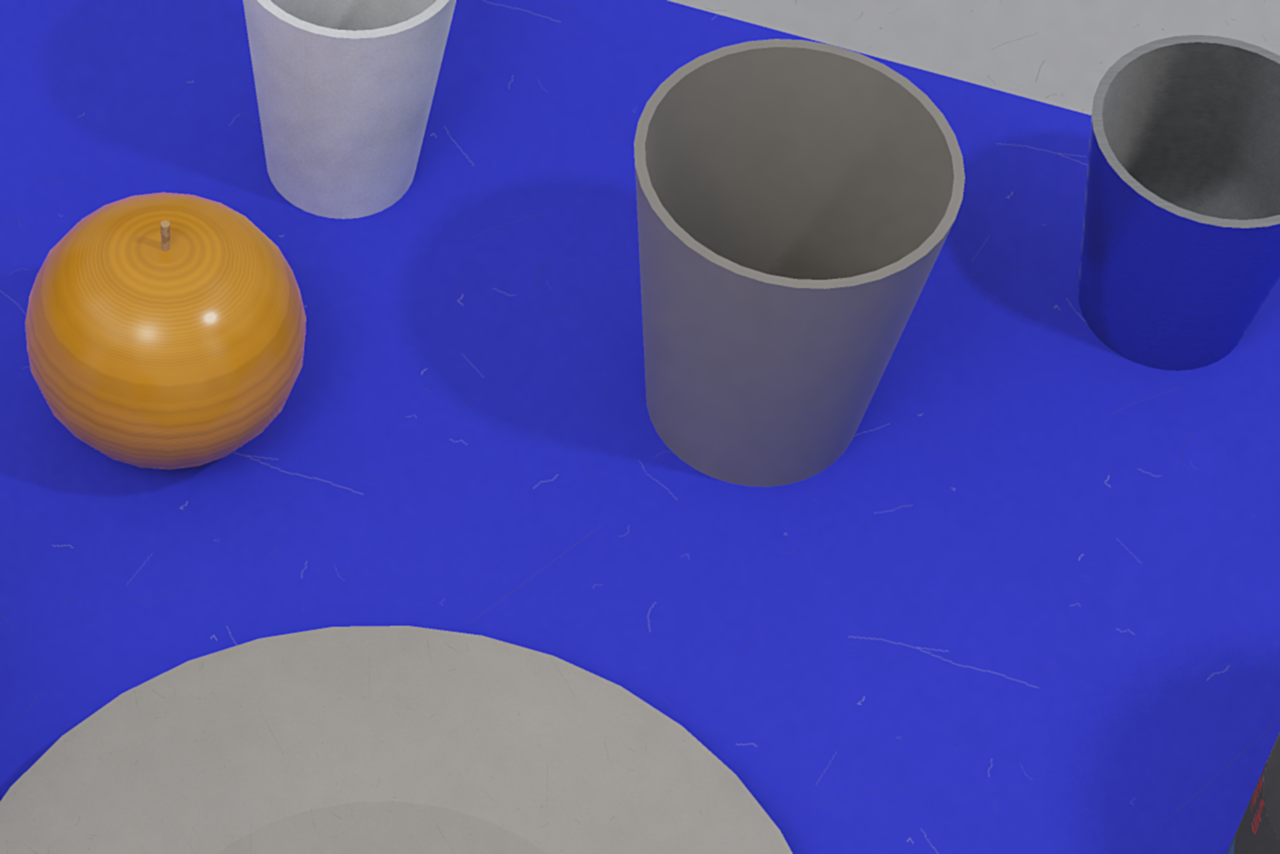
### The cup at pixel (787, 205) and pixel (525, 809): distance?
20.3 centimeters

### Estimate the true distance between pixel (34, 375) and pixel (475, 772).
17.0 centimeters

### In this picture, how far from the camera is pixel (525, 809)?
97.8 centimeters

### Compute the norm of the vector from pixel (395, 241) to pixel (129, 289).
13.1 centimeters

